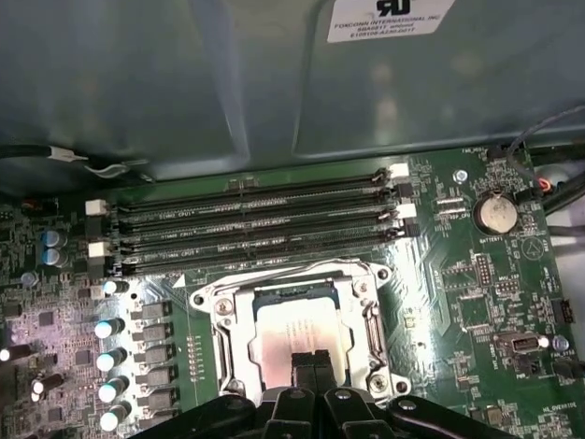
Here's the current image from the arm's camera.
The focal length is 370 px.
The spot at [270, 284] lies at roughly 184mm from the camera.
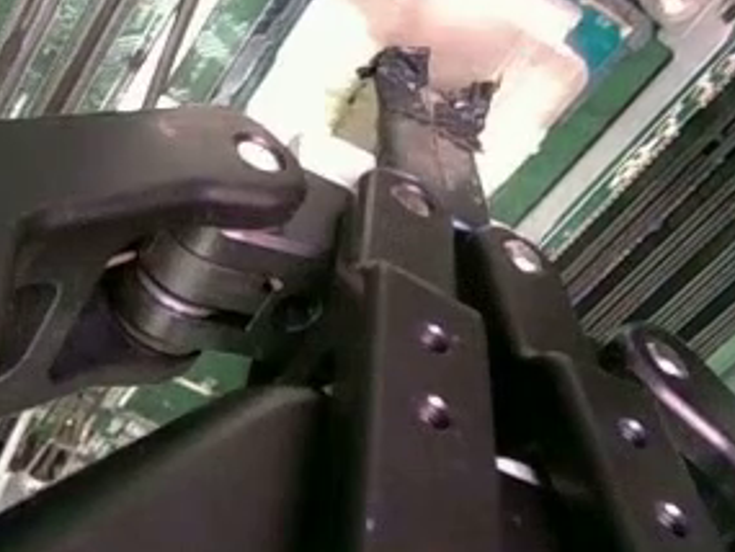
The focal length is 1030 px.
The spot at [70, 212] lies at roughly 89mm from the camera.
